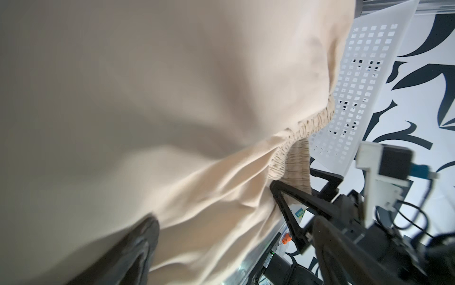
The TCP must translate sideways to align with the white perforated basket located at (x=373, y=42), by 25 cm to the right.
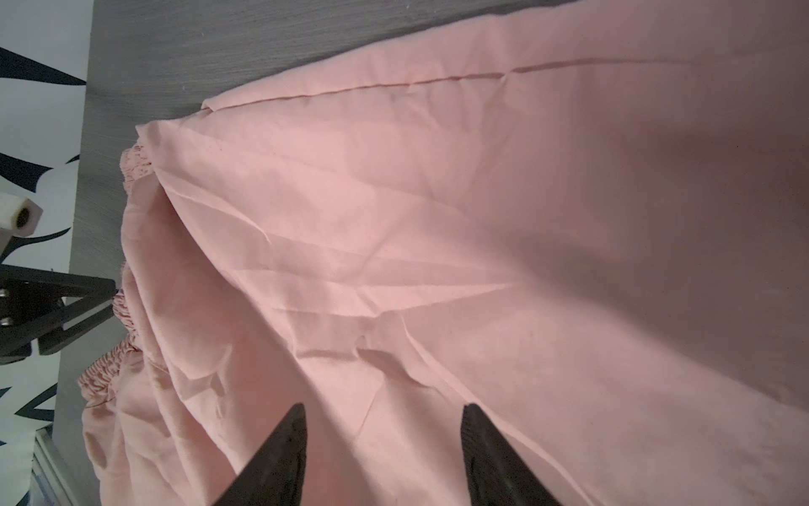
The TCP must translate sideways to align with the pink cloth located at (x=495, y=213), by 6 cm to the right.
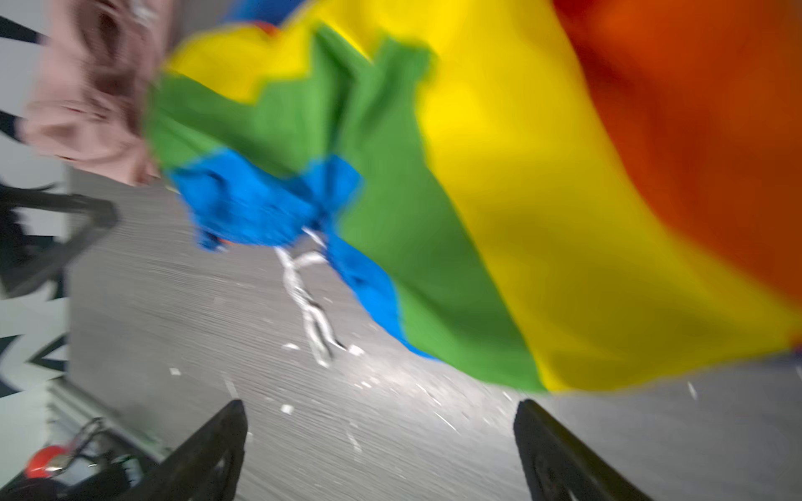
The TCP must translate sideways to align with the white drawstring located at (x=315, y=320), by 7 cm to the left.
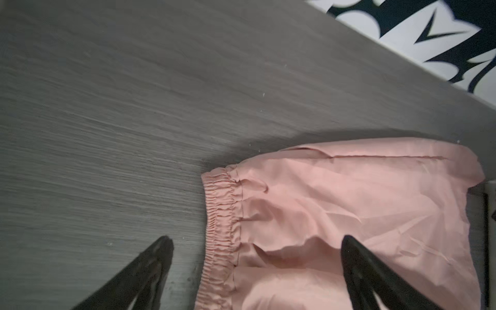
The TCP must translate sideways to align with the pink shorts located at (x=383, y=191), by 21 cm to the right.
